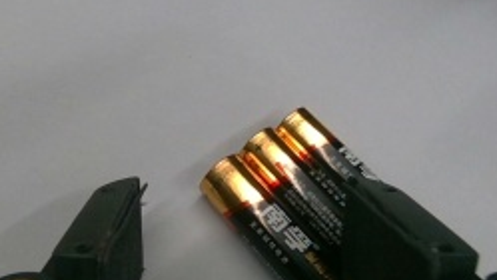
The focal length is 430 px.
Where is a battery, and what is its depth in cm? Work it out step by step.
Pixel: (242, 201)
Edge pixels: (262, 258), (300, 226)
Size in the image = √((300 - 262)² + (258 - 226)²) = 50 px
Actual size ≈ 1.3 cm
Distance from the camera = focal length × actual size / size in the image = 430 × 1.3 / 50 = 11.2 cm
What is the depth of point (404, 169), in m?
0.141
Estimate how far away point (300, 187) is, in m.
0.120
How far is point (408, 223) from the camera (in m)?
0.075
